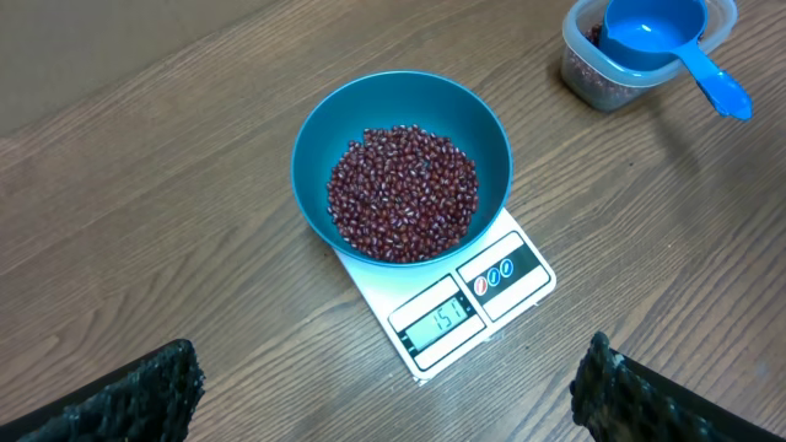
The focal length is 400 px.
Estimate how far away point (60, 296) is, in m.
0.38
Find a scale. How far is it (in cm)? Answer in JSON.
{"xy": [473, 301], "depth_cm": 34.5}
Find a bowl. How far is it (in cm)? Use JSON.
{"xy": [486, 130], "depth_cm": 32.6}
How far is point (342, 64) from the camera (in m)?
0.47
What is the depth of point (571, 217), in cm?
38.9
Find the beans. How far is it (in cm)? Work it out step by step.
Location: (402, 194)
Opposite edges: (328, 193), (477, 193)
Apparent size = 477 - 328 = 149 px
Real size ≈ 12.9 cm
Depth = focal length * real size / apparent size = 400 * 12.9 / 149 = 34.6 cm
